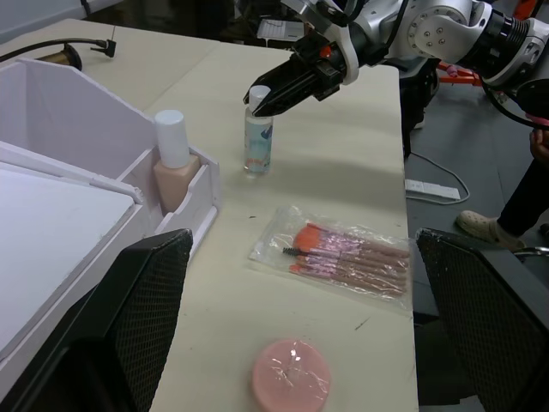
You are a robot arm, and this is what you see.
- Listing them left to right as the camera sees them, which should I name first, the white cap at x=170, y=130 or the pink sponge?
= the white cap
- From the camera's view, to catch the white cap at x=170, y=130 before it topples sideways into the pink sponge, put the support on its right or left side?
= right
